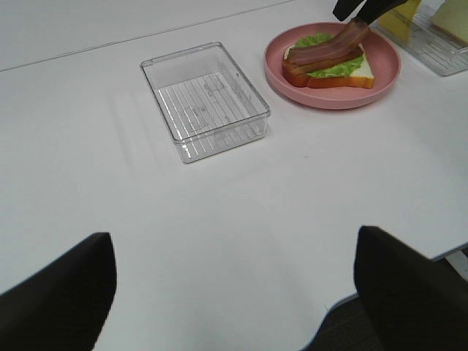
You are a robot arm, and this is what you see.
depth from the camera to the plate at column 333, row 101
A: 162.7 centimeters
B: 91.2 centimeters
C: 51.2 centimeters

C: 51.2 centimeters

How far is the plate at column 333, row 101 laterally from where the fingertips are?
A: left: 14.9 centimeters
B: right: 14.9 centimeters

B: right: 14.9 centimeters

